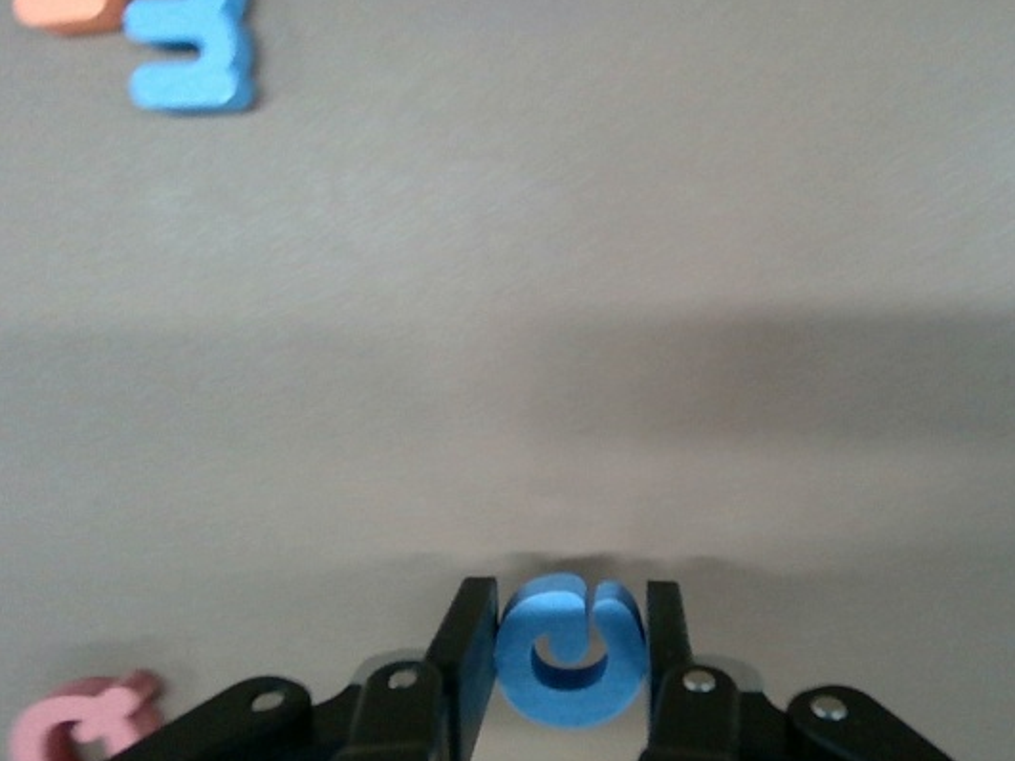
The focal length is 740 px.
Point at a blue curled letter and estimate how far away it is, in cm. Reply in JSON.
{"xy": [568, 698], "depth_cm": 15.2}
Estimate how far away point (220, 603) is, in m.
0.182
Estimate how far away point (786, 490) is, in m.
0.174
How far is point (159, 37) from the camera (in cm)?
16.1
